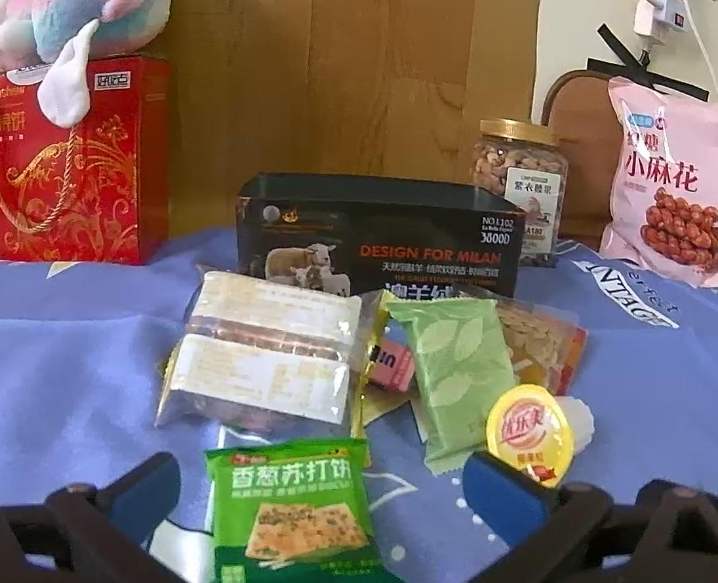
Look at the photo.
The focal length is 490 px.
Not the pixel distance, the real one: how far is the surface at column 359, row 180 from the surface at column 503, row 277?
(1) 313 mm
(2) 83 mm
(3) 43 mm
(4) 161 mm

(4) 161 mm

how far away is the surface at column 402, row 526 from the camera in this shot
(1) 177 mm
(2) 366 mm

(1) 177 mm

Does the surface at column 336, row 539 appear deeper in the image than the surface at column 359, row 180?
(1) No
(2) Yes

(1) No

